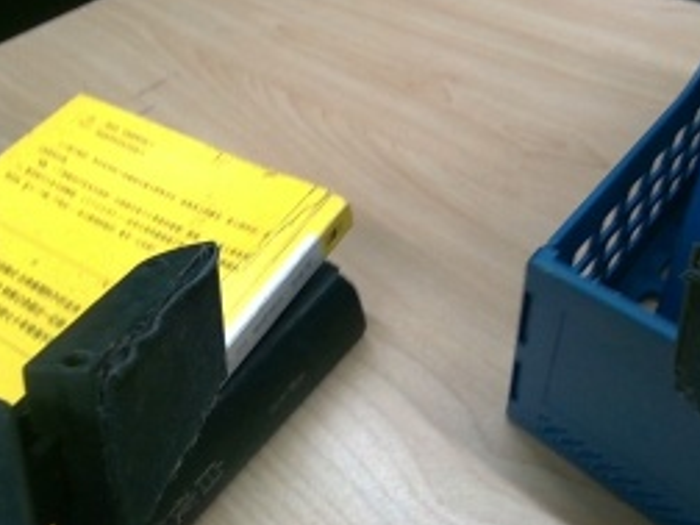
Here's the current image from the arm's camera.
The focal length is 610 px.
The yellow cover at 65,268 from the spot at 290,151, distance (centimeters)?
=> 14.6 cm.
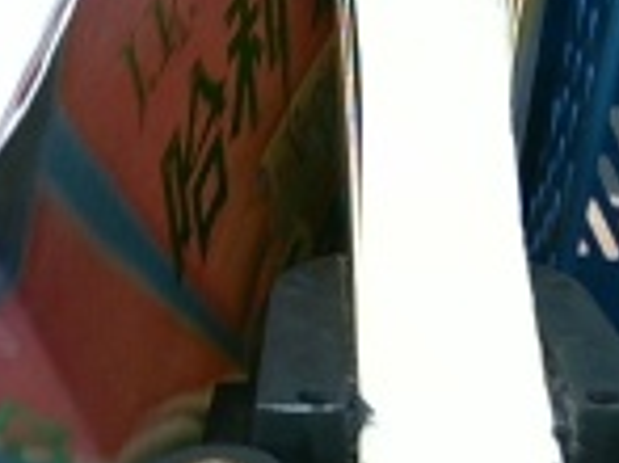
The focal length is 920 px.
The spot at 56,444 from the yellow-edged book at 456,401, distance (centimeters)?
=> 4.0 cm.
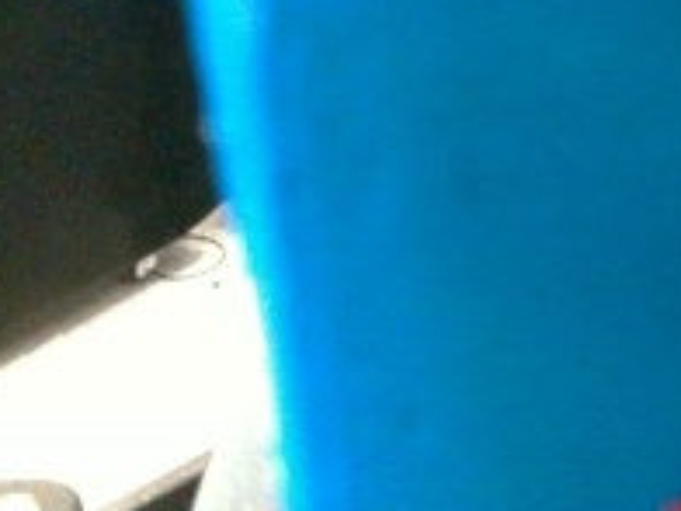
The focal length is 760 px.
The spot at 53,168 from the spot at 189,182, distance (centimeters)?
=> 31.4 cm.
